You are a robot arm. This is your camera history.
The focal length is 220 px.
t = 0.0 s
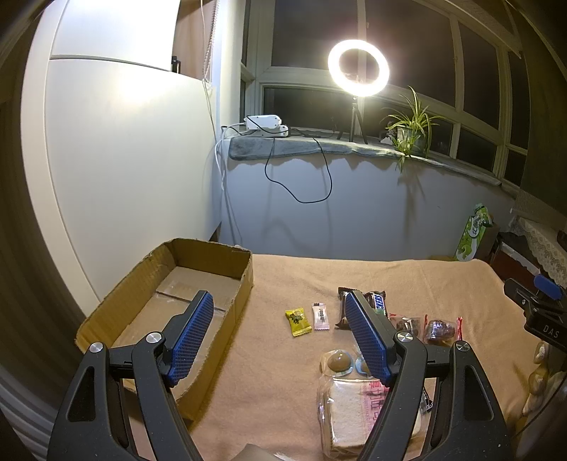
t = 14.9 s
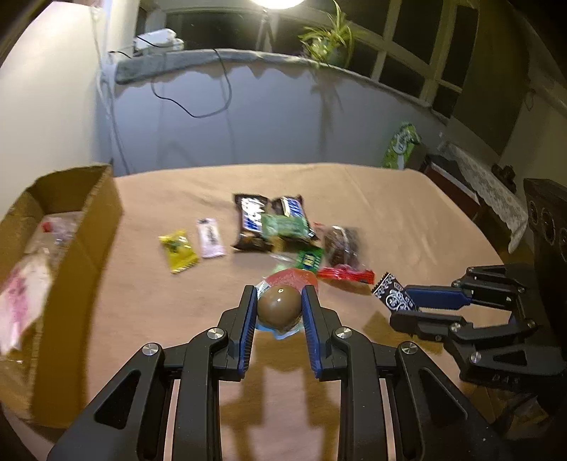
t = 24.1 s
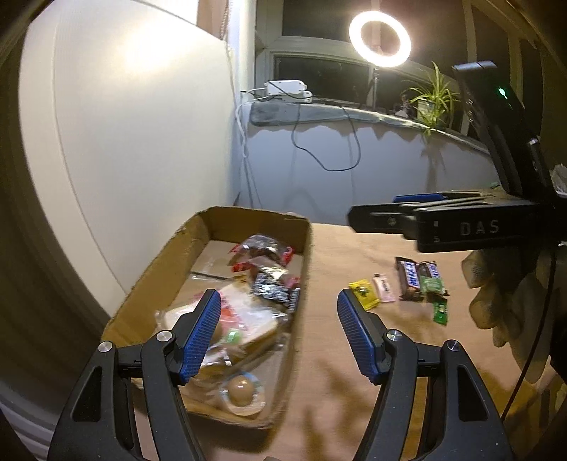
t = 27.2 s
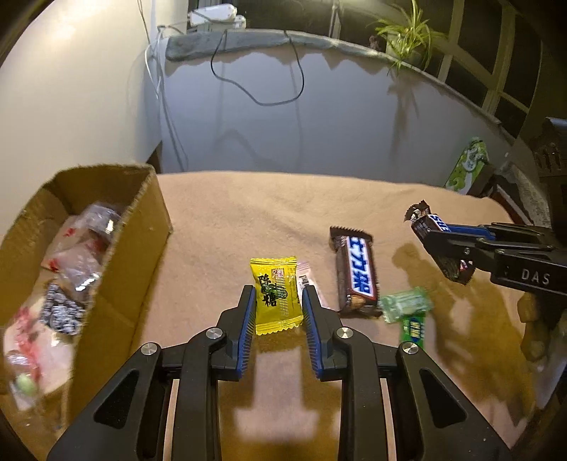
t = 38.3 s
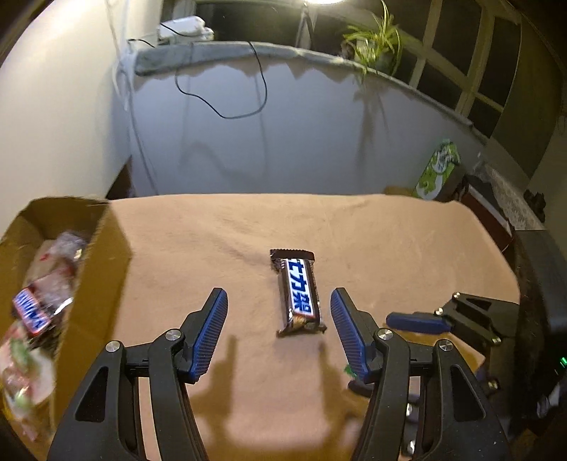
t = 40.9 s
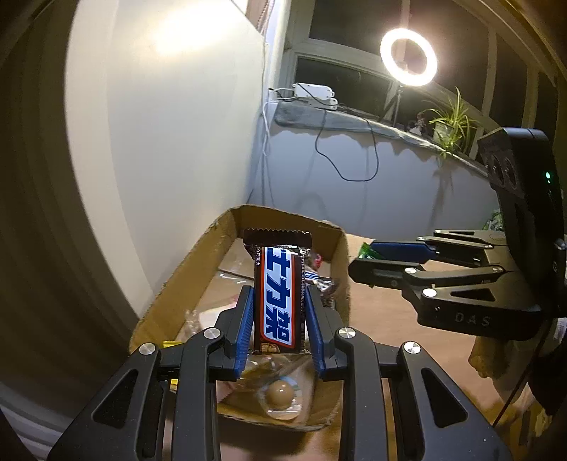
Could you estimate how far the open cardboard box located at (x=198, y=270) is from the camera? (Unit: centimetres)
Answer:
23.7
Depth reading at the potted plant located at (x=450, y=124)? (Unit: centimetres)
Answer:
56.7
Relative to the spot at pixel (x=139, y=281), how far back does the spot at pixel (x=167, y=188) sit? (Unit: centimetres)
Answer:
4.5
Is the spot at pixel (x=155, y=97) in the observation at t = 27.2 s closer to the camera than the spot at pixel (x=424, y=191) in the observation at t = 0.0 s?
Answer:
yep
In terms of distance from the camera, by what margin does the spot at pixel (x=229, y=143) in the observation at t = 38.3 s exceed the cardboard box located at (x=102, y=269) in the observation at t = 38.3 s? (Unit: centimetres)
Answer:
47.7
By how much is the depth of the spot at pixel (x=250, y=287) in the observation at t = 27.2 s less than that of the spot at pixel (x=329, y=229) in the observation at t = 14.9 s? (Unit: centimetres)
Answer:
13.4
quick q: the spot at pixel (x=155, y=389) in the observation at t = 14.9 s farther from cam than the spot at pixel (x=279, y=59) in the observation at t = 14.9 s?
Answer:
nope
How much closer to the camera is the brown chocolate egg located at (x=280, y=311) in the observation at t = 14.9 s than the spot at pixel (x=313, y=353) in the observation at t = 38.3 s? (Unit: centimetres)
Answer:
4.2
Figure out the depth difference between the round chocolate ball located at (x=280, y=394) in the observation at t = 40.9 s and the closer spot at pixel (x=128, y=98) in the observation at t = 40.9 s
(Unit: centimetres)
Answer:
4.8
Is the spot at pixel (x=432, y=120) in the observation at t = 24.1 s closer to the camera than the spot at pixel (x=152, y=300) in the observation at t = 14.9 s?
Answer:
nope
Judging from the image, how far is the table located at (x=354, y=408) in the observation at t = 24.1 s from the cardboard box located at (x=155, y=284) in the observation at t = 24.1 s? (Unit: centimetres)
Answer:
24.7
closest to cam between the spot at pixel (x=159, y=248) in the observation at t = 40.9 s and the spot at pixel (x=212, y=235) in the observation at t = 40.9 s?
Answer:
spot at pixel (x=159, y=248) in the observation at t = 40.9 s
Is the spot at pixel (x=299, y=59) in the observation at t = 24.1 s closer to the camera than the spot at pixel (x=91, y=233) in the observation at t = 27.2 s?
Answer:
nope
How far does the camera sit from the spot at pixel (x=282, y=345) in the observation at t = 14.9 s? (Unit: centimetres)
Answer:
15.0
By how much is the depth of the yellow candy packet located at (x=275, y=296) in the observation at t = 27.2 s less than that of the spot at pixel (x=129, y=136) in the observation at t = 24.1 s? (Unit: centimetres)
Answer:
7.2
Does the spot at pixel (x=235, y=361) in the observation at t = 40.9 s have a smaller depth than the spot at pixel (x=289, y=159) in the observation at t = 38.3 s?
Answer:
yep
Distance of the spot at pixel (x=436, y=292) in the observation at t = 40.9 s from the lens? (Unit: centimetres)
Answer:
8.6
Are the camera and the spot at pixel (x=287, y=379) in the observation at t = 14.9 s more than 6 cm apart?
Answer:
yep
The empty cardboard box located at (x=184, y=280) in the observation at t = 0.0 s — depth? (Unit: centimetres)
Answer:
34.7
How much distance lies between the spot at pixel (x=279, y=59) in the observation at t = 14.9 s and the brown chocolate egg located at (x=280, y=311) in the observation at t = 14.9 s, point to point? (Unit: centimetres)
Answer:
69.6
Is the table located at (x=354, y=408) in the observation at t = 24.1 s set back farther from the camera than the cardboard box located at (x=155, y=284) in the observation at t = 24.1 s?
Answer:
nope
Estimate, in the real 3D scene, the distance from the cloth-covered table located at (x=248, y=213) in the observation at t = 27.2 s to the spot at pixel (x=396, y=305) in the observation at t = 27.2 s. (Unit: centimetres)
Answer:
15.3
